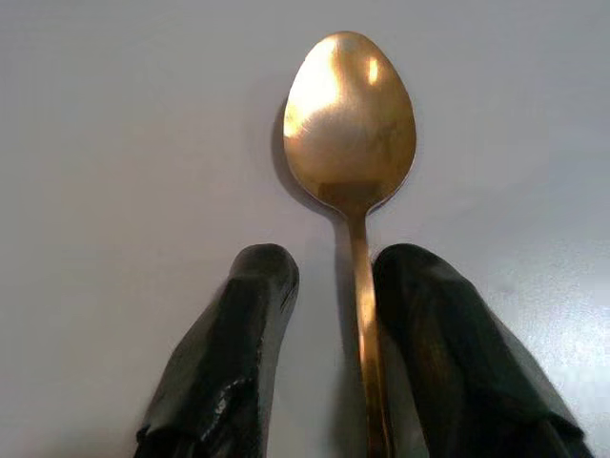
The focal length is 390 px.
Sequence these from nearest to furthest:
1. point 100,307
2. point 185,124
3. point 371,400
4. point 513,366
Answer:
point 513,366 → point 371,400 → point 100,307 → point 185,124

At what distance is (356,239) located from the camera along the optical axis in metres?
0.105

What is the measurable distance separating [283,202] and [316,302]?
1.28 inches

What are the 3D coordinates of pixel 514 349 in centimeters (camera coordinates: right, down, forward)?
(3.3, 1.9, 6.2)

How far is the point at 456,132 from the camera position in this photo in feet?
0.402

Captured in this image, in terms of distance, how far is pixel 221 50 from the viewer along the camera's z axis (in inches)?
5.67

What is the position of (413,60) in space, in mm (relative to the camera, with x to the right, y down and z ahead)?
(36, -58, 133)

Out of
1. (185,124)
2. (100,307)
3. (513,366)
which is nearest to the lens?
(513,366)

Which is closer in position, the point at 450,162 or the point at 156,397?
the point at 156,397

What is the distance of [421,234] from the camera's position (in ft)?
0.356

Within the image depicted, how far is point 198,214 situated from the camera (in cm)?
11.8

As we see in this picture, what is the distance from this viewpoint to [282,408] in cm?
9.1

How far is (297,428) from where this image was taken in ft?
0.293

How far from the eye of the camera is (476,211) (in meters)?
0.111

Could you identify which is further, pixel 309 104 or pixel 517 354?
pixel 309 104

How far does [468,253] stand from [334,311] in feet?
0.131

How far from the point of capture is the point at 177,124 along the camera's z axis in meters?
0.132

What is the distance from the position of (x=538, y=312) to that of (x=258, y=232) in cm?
7.7

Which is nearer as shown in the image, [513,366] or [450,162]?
[513,366]

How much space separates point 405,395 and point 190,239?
7.2cm

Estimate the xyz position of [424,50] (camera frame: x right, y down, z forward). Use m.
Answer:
(0.041, -0.062, 0.135)

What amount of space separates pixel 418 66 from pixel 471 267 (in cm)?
7.2

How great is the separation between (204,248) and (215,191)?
1.9 cm
